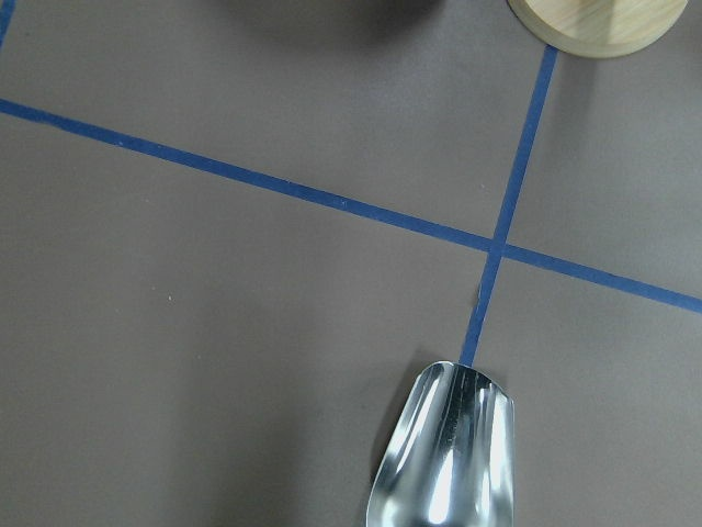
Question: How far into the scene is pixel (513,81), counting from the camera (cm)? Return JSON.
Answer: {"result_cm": 37.9}

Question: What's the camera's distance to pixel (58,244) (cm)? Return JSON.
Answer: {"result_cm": 36.6}

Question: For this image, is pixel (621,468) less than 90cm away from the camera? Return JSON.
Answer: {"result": true}

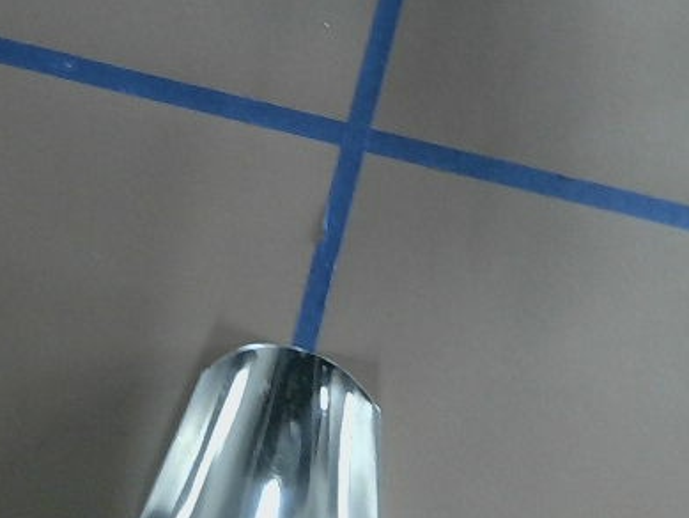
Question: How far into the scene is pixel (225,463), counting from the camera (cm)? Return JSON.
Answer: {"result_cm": 30.9}

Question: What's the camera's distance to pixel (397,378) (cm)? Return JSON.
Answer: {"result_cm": 33.5}

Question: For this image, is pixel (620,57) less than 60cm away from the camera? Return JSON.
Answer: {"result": true}

